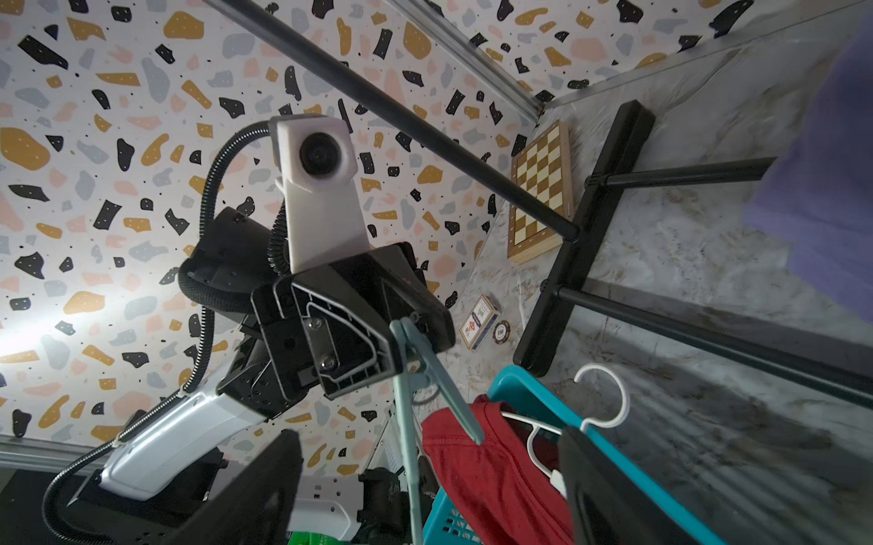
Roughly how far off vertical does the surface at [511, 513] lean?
~73°
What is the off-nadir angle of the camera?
~66°
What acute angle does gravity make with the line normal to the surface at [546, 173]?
~1°
